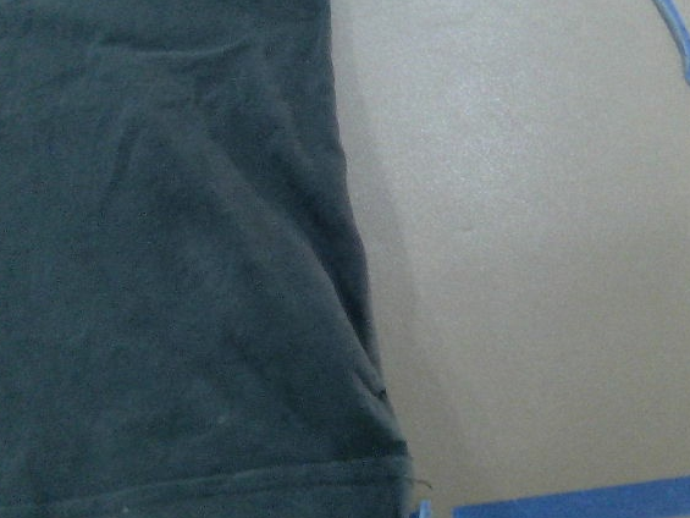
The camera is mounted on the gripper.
Need depth of the spot at 535,400 from the camera. About 173 millimetres.
What's the length of the vector from the spot at 535,400 to the spot at 67,341? About 160 millimetres.
does the spot at 366,58 sit further than 600 millimetres away from the lens
Return a boolean. False
Need depth of the spot at 178,390 from the camera. About 186 millimetres.
Estimate, in the real 3D scene, the distance from the spot at 32,198 to the spot at 178,390. About 111 millimetres.
What's the camera's distance to the spot at 606,31? About 228 millimetres.
Where along the depth axis is the spot at 32,198, counting from the camera? About 234 millimetres.
